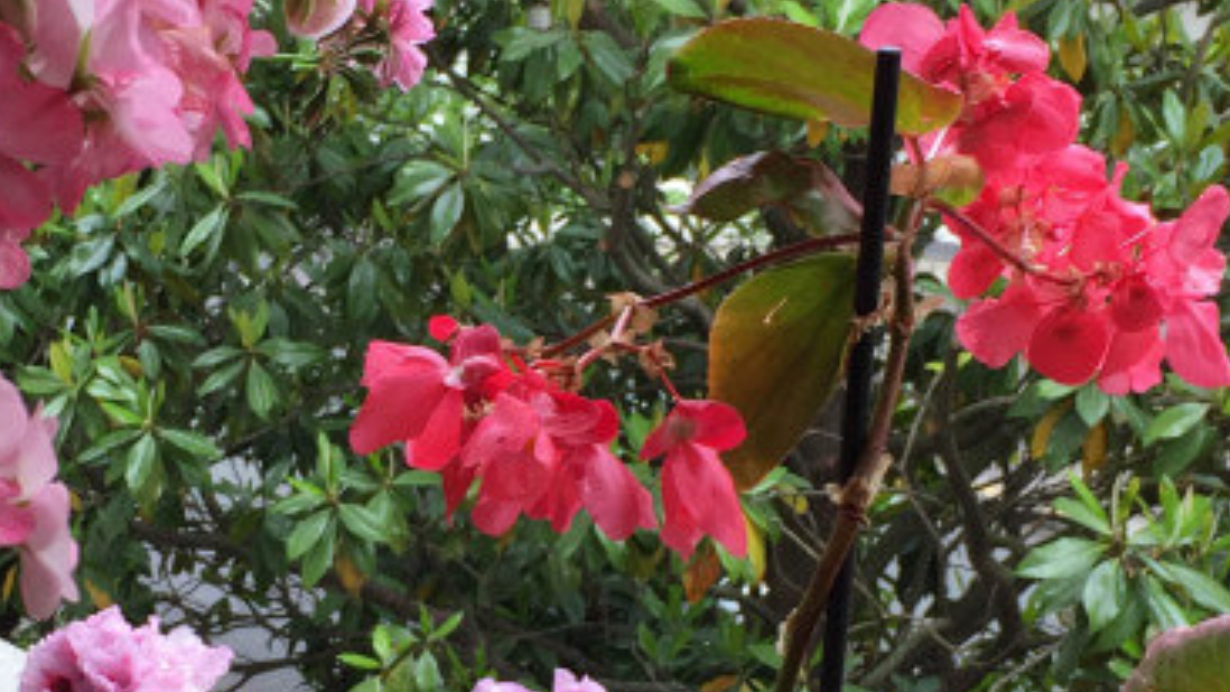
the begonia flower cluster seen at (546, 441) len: 0.130 m
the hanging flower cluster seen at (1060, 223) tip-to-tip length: 0.150 m
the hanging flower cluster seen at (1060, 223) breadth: 0.093 m
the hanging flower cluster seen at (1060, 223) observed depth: 1.053 m
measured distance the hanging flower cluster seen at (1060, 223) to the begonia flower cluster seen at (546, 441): 0.179 m
